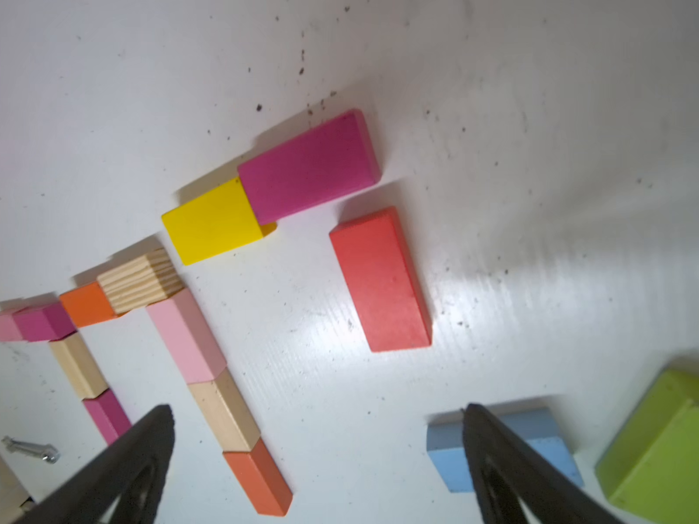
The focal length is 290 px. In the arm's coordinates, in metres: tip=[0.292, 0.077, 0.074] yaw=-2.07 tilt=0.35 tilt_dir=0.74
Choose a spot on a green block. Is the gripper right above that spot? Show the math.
Green block: at (662, 468)
Spot straight below the gripper: (358, 315)
Error right in the image ≈ 0.124 m
Error up in the image ≈ -0.031 m
Image right, in the arm's axes = (cos(yaw), sin(yaw)) = (cos(-2.07), sin(-2.07)) = (-0.479, -0.878)
Image up, in the arm's axes = (-sin(yaw), cos(yaw)) = (0.878, -0.479)
Move = error right × image right + error up × image up = 0.124 × (-0.479, -0.878) + (-0.031) × (0.878, -0.479) = (-0.087, -0.094) m
Target = tip + move = (0.292, 0.077) + (-0.087, -0.094) = (0.205, -0.017) m
Length of the move = √((-0.087)² + (-0.094)²) = 0.128 m
Lined up (within 0.02 m)? 0.128 ≥ 0.02, so no
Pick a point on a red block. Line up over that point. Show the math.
Red block: at (368, 241)
Spot straight below the gripper: (358, 315)
Error right in the image ≈ 0.004 m
Error up in the image ≈ 0.042 m
Image right, in the arm's axes = (cos(yaw), sin(yaw)) = (cos(-2.07), sin(-2.07)) = (-0.479, -0.878)
Image up, in the arm's axes = (-sin(yaw), cos(yaw)) = (0.878, -0.479)
Move = error right × image right + error up × image up = 0.004 × (-0.479, -0.878) + 0.042 × (0.878, -0.479) = (0.035, -0.024) m
Target = tip + move = (0.292, 0.077) + (0.035, -0.024) = (0.327, 0.053) m
Length of the move = √(0.035² + (-0.024)²) = 0.042 m
Lined up already (within 0.02 m)? 0.042 ≥ 0.02, so no
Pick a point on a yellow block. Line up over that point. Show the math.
Yellow block: at (213, 224)
Spot straight below the gripper: (358, 315)
Error right in the image ≈ -0.075 m
Error up in the image ≈ 0.042 m
Image right, in the arm's axes = (cos(yaw), sin(yaw)) = (cos(-2.07), sin(-2.07)) = (-0.479, -0.878)
Image up, in the arm's axes = (-sin(yaw), cos(yaw)) = (0.878, -0.479)
Move = error right × image right + error up × image up = -0.075 × (-0.479, -0.878) + 0.042 × (0.878, -0.479) = (0.073, 0.046) m
Target = tip + move = (0.292, 0.077) + (0.073, 0.046) = (0.365, 0.123) m
Length of the move = √(0.073² + 0.046²) = 0.086 m
Lined up already (within 0.02 m)? 0.086 ≥ 0.02, so no
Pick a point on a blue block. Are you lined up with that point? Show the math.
Blue block: at (534, 426)
Spot straight below the gripper: (358, 315)
Error right in the image ≈ 0.084 m
Error up in the image ≈ -0.033 m
Image right, in the arm's axes = (cos(yaw), sin(yaw)) = (cos(-2.07), sin(-2.07)) = (-0.479, -0.878)
Image up, in the arm's axes = (-sin(yaw), cos(yaw)) = (0.878, -0.479)
Move = error right × image right + error up × image up = 0.084 × (-0.479, -0.878) + (-0.033) × (0.878, -0.479) = (-0.069, -0.058) m
Target = tip + move = (0.292, 0.077) + (-0.069, -0.058) = (0.223, 0.019) m
Length of the move = √((-0.069)² + (-0.058)²) = 0.090 m
Lined up (within 0.02 m)? 0.090 ≥ 0.02, so no
